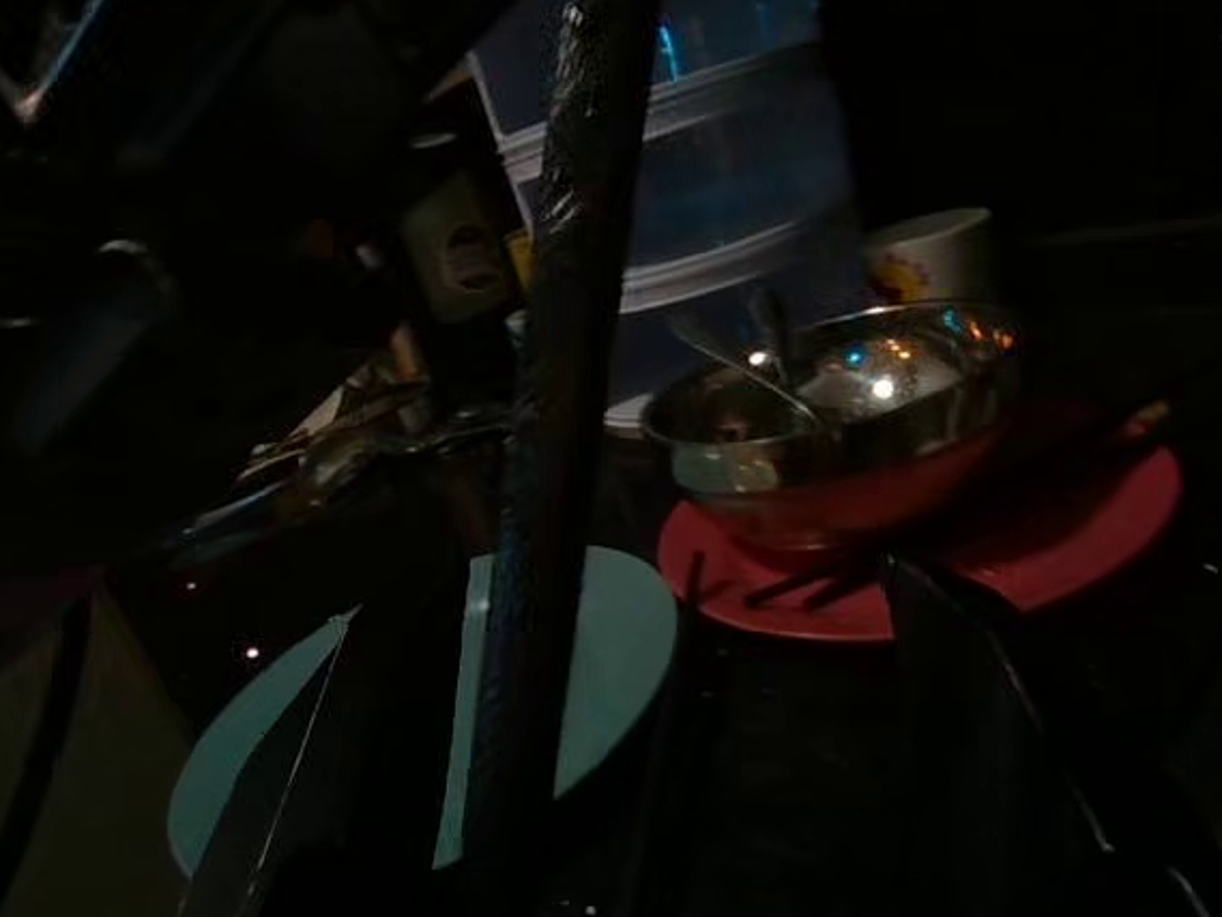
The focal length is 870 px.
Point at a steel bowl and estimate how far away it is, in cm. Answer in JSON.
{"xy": [924, 421], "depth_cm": 31.2}
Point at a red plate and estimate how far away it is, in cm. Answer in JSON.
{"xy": [1083, 533], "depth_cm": 32.3}
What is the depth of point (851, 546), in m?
0.34
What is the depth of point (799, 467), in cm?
32.5
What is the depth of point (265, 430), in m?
0.10
